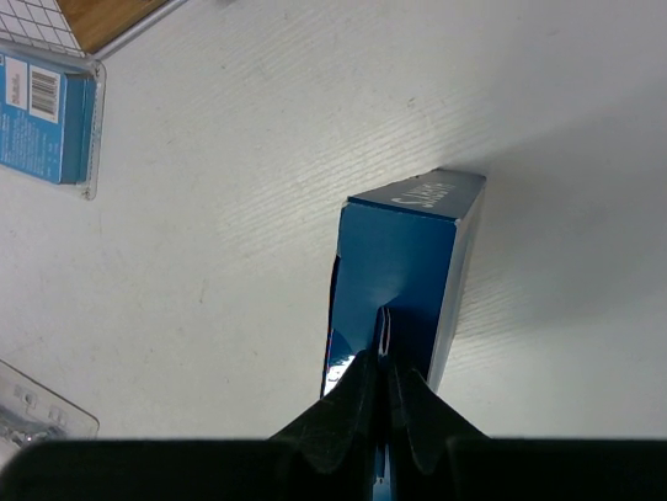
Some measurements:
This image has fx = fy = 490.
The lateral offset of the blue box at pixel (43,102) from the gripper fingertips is 9.3 in left.
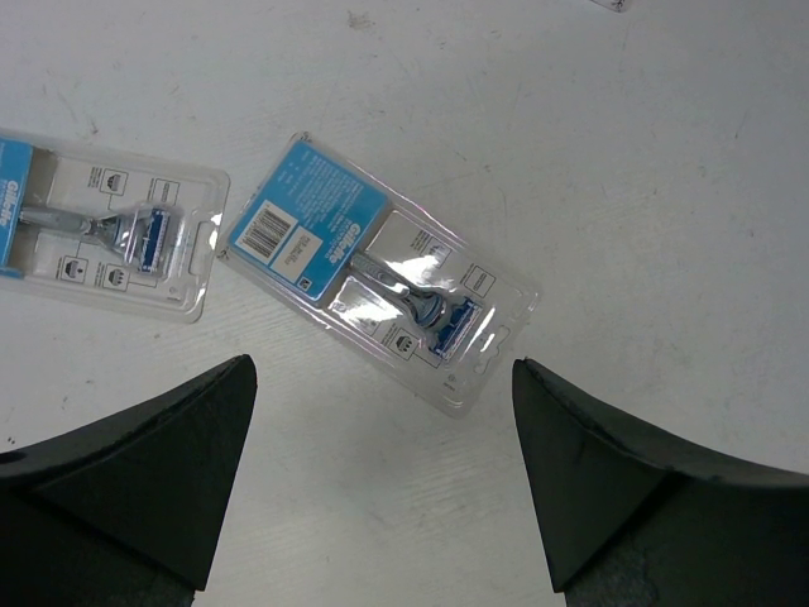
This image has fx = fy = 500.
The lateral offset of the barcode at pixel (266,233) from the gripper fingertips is 3.2 in left.
